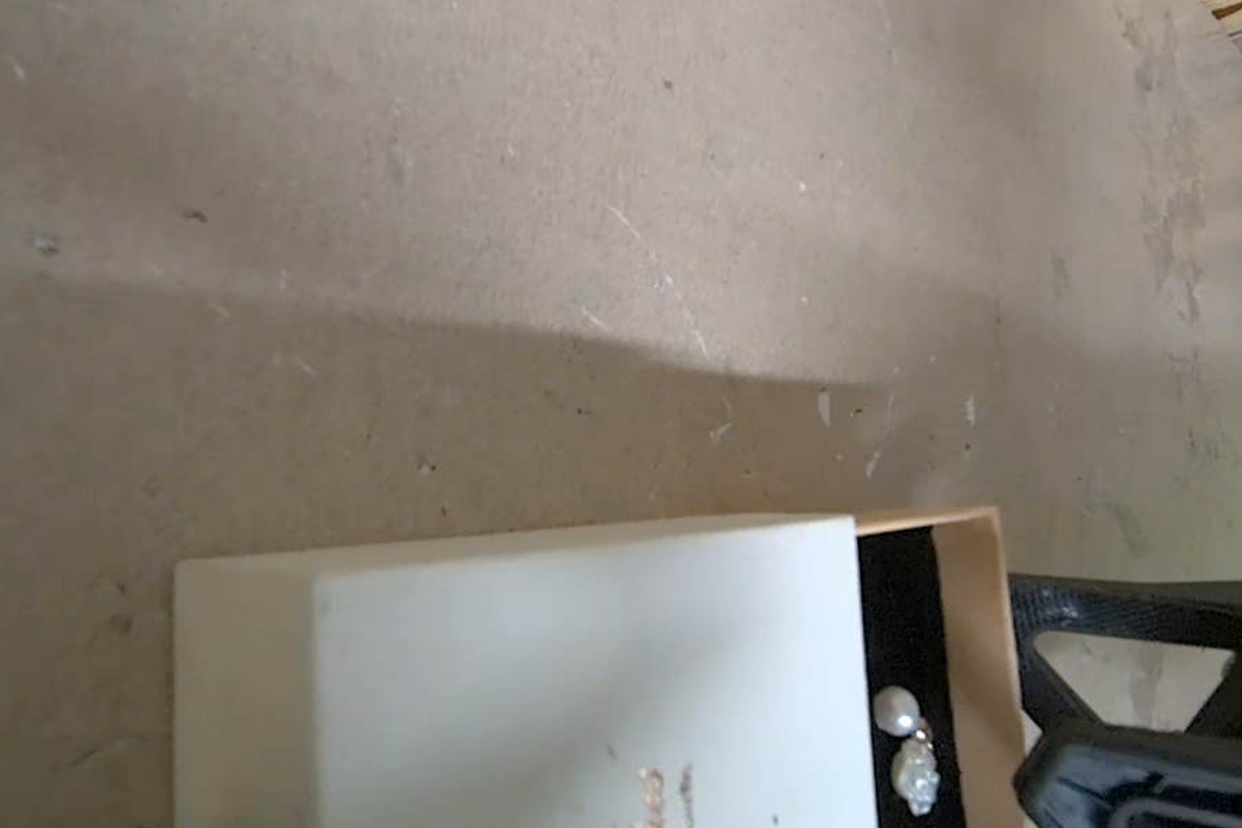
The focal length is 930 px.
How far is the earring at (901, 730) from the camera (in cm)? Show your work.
Actual size ≈ 2.4 cm
Endpoints: (890, 686), (924, 812)
Size in pixels = sqrt((924 - 890)^2 + (812 - 686)^2) = 131 px
Depth = focal length * actual size / size in pixels = 930 * 2.4 / 131 = 17.0 cm
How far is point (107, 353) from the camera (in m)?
0.11
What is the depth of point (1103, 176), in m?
0.35
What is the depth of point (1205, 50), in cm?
48.5
